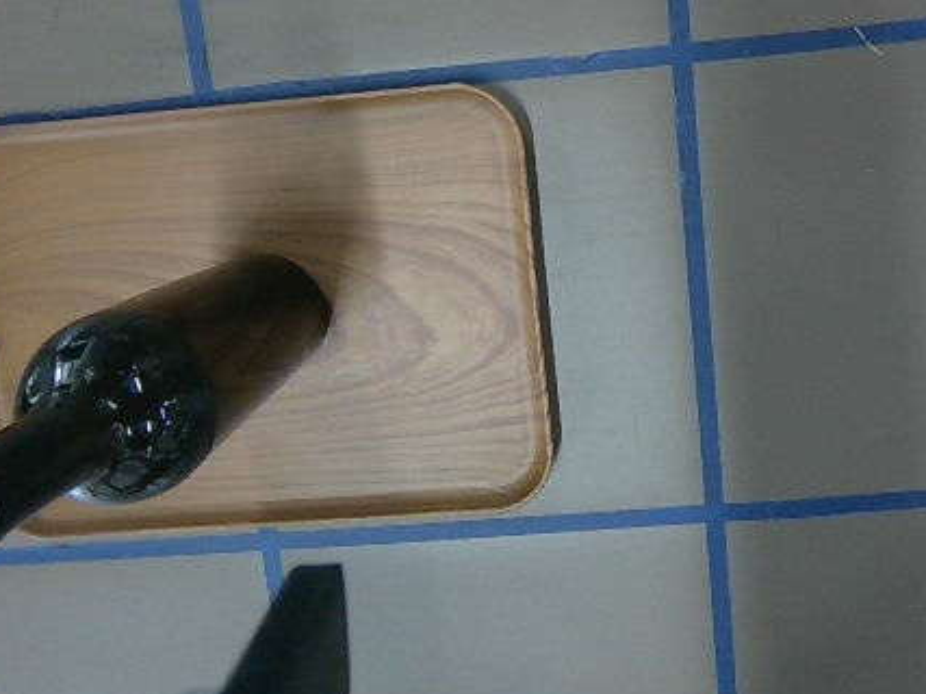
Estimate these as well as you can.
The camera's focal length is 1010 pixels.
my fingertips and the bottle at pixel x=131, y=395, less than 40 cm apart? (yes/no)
Yes
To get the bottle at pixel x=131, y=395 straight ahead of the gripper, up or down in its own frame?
Down
